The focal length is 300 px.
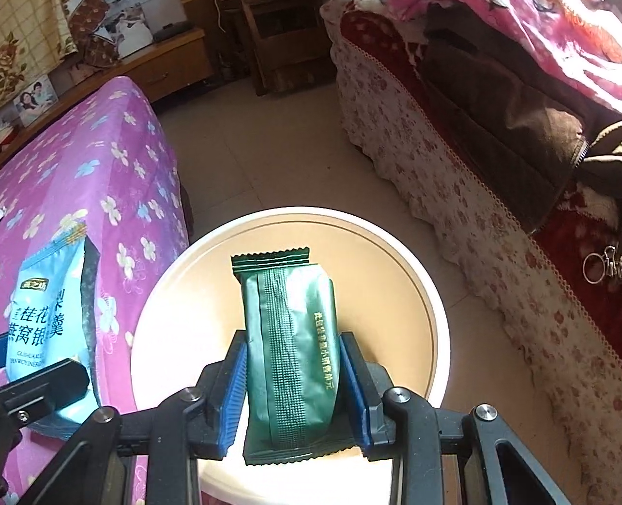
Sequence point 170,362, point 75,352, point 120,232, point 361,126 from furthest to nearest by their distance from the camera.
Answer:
point 361,126, point 120,232, point 170,362, point 75,352

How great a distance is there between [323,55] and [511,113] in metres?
1.16

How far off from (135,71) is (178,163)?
1.923 ft

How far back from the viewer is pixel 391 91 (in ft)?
1.69

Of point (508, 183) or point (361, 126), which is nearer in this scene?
point (508, 183)

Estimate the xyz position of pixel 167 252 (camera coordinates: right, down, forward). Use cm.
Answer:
(-22.0, -0.1, 42.0)

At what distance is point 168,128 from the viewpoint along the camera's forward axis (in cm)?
122.7

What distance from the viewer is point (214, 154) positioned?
1016mm

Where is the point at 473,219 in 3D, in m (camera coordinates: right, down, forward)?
(0.277, -0.057, 0.453)

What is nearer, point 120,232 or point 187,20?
point 120,232

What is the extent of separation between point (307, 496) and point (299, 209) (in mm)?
248

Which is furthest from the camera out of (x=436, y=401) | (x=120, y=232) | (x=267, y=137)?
(x=267, y=137)

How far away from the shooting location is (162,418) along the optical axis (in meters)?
0.06

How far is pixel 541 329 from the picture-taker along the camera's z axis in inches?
14.69

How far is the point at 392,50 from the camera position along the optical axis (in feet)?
1.38

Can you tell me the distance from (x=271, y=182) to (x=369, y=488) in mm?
830

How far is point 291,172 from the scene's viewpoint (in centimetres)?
88.7

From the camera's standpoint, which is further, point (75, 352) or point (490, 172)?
point (490, 172)

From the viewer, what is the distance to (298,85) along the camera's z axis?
3.981 ft

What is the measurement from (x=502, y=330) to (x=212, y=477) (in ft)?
1.98

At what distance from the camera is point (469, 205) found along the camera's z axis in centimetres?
44.2

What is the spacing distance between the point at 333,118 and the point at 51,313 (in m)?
1.10

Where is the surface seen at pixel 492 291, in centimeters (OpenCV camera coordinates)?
(36.2, 7.6, 51.1)
